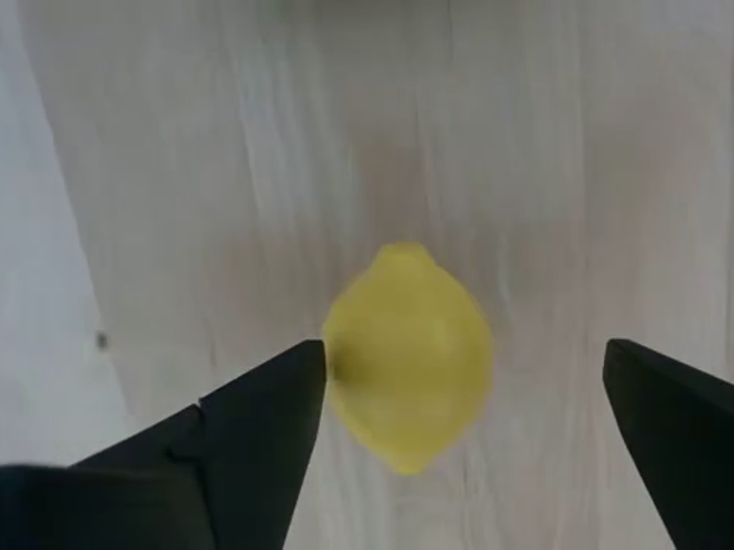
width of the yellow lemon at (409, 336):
4.5cm
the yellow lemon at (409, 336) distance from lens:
11.4cm
